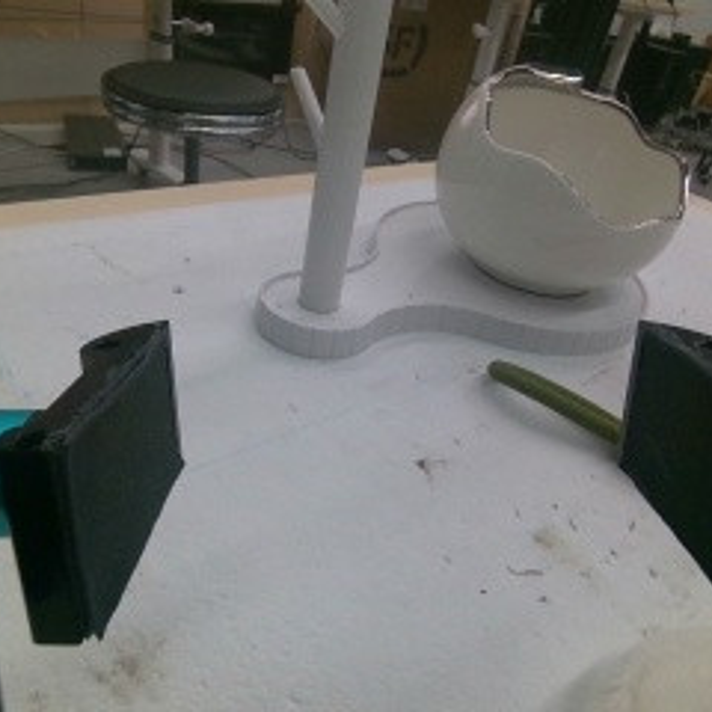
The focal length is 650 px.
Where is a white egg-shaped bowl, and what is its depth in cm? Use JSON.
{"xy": [559, 185], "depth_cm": 29.9}
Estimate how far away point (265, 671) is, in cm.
17.3
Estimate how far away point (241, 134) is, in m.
1.098
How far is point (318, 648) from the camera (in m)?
0.181
